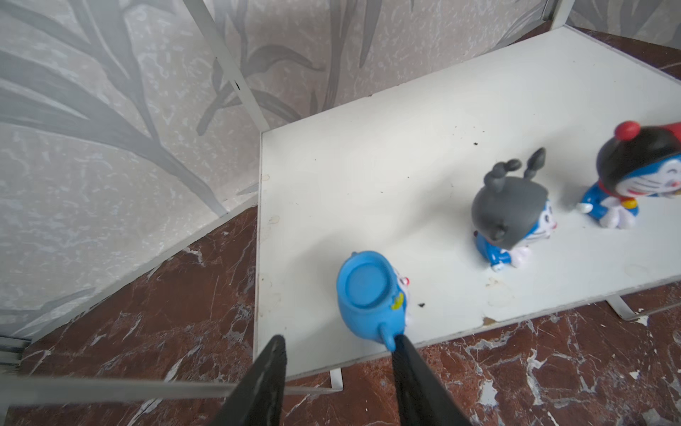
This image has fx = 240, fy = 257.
Seen from the camera, of the white shelf at 405,166 and the surface at 345,391 the further one is the surface at 345,391.
The surface at 367,24 appears at a camera distance of 37.5cm.
The depth of the surface at 181,237 is 43.8cm.
